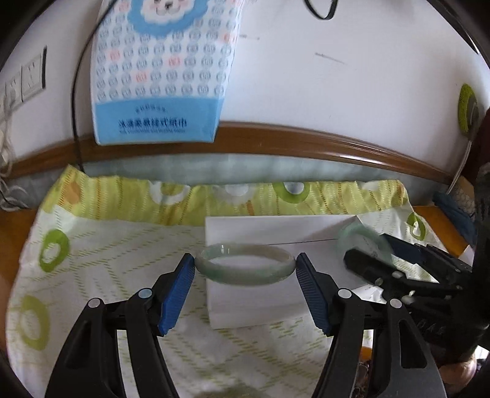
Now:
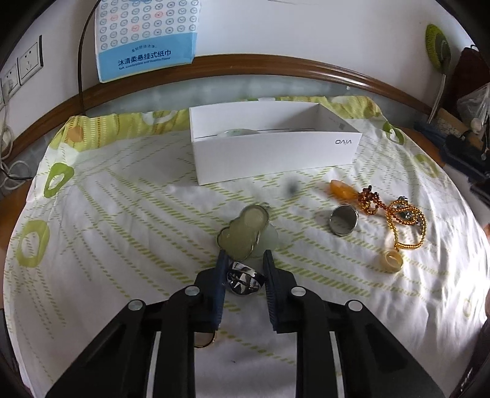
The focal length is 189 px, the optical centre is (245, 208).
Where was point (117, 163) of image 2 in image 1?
[117, 260]
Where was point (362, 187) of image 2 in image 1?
hidden
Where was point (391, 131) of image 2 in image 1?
[415, 224]
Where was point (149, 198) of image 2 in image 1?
hidden
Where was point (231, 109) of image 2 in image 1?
[256, 225]
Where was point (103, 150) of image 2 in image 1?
[103, 226]
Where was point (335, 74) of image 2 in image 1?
[367, 156]
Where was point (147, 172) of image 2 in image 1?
hidden
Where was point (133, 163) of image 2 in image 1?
[135, 267]
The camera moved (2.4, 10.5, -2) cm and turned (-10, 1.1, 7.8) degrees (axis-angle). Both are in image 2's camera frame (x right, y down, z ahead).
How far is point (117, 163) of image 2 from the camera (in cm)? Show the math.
In image 1: (117, 260)
Lens distortion: too large to triangulate
Depth ≈ 19.7 cm
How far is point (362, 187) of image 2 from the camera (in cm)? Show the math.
In image 1: hidden, so can't triangulate
Depth ≈ 18.3 cm
